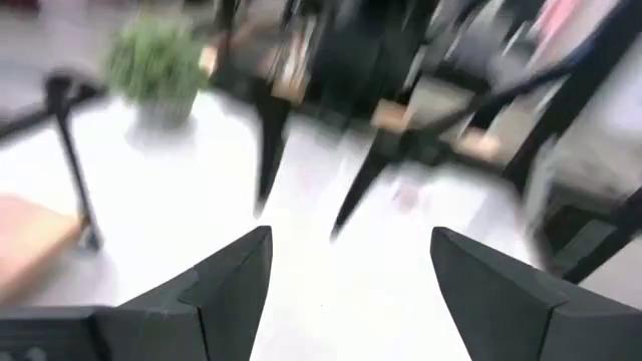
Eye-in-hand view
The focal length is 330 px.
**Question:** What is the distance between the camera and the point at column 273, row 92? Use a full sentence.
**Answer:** Seen from the camera, the point at column 273, row 92 lies at a depth of 243 mm.

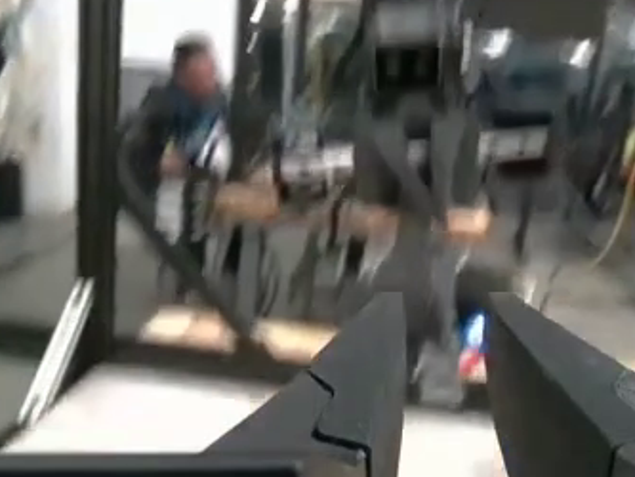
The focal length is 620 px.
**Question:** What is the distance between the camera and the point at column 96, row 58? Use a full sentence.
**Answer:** Seen from the camera, the point at column 96, row 58 lies at a depth of 668 mm.

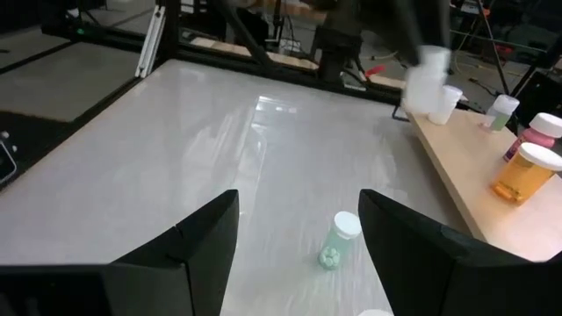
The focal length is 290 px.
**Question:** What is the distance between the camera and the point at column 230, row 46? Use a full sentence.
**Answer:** Seen from the camera, the point at column 230, row 46 lies at a depth of 714 mm.

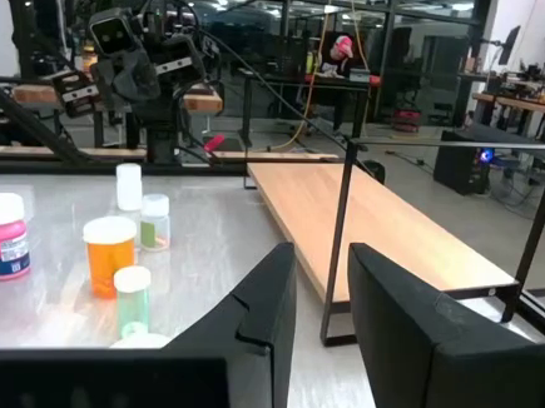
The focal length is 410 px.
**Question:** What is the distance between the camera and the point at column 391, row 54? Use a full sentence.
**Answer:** Seen from the camera, the point at column 391, row 54 lies at a depth of 4562 mm.

